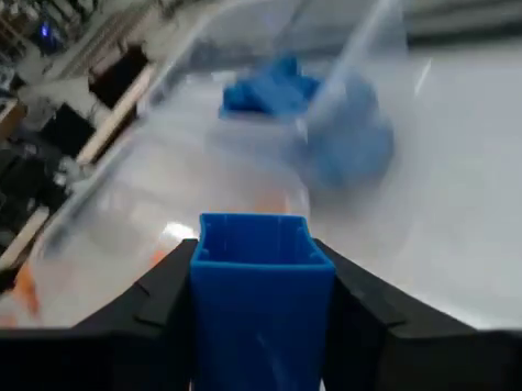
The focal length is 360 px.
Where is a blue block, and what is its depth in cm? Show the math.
Pixel: (262, 270)
Edge pixels: (193, 302), (329, 302)
Apparent size = 329 − 193 = 136 px
Actual size ≈ 2.8 cm
Distance from the camera = focal length × actual size ÷ apparent size = 360 × 2.8 ÷ 136 = 7.4 cm
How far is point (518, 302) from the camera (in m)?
0.242
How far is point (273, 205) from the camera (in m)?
0.422
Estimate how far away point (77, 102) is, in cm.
333.5
